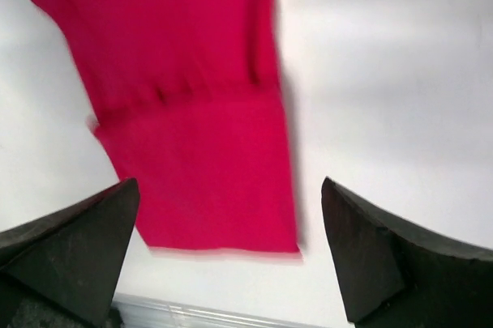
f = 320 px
Where does the red cloth at pixel (167, 31) sit, left or right, with respect to the gripper?
That's left.
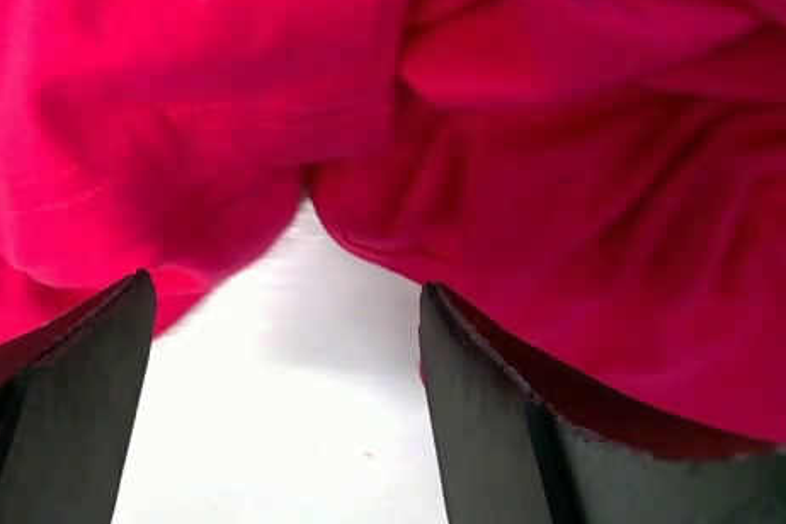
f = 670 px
Where does the red cloth at pixel (541, 41) sit, left or right, with respect to the gripper?
That's right.
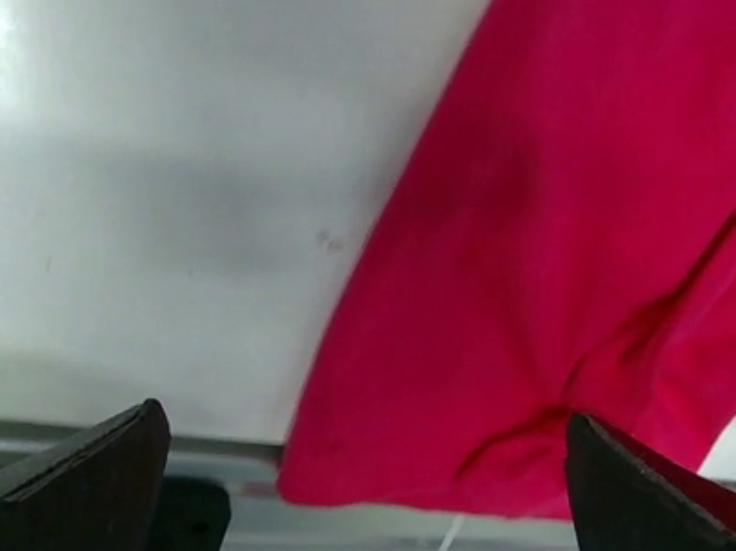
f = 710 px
Where does the red cloth at pixel (707, 108) sit, left or right, with respect to the gripper?
That's right.
